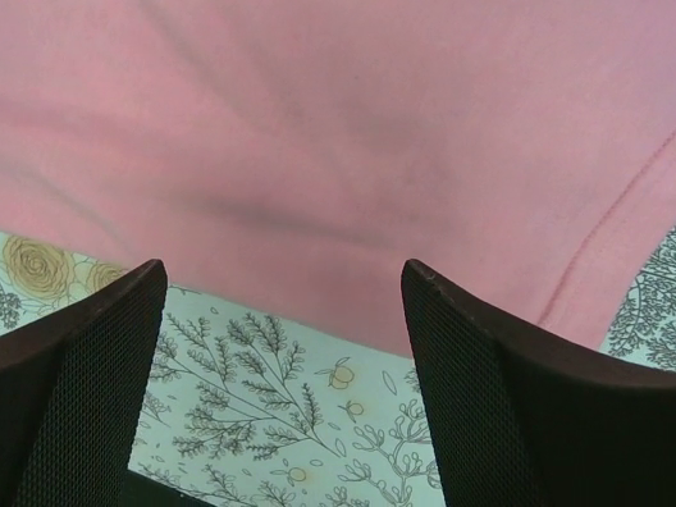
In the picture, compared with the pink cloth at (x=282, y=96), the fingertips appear lower.
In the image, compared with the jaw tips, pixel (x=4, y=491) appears lower.
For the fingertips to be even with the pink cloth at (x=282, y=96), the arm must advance 8.3cm.
